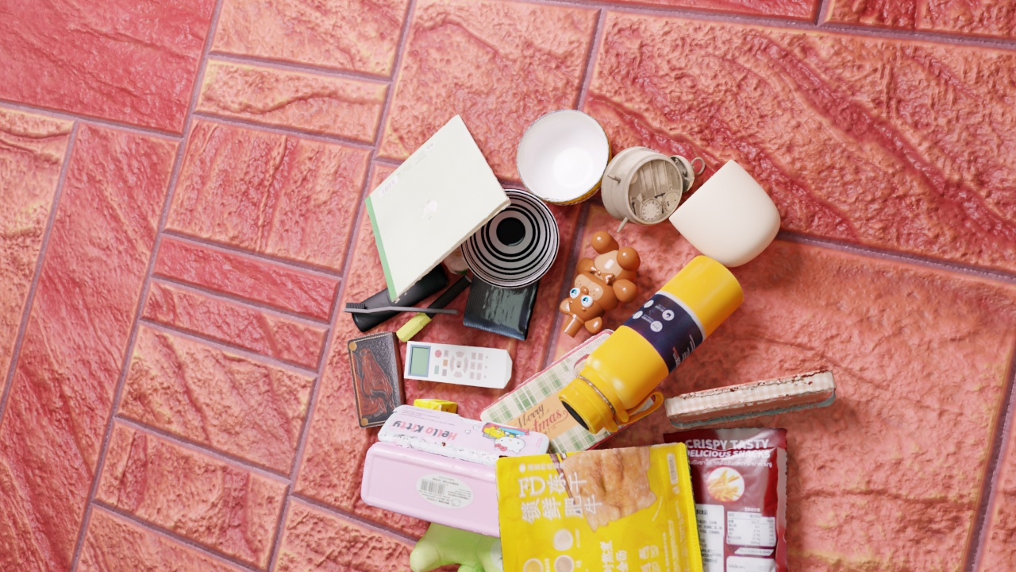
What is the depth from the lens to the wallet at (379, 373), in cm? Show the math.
Edges: (369, 334), (382, 425)
Physical size across the line of sight ≈ 12.4 cm
Size in the image = √((382 - 369)² + (425 - 334)²) = 92 px
Focal length ≈ 730 px
Distance from the camera = focal length × physical size / size in the image = 730 × 12.4 / 92 = 98.4 cm
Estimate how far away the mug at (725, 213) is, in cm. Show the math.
Edges: (696, 248), (761, 186)
Physical size across the line of sight ≈ 10.4 cm
Size in the image = √((761 - 696)² + (248 - 186)²) = 90 px
Distance from the camera = focal length × physical size / size in the image = 730 × 10.4 / 90 = 84.4 cm
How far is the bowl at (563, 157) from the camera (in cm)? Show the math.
Edges: (563, 109), (563, 204)
Physical size across the line of sight ≈ 11.9 cm
Size in the image = 204 - 109 = 95 px
Distance from the camera = focal length × physical size / size in the image = 730 × 11.9 / 95 = 91.4 cm
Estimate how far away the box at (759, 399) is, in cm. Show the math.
Edges: (665, 414), (835, 385)
Physical size across the line of sight ≈ 19.4 cm
Size in the image = √((835 - 665)² + (414 - 385)²) = 172 px
Distance from the camera = focal length × physical size / size in the image = 730 × 19.4 / 172 = 82.3 cm
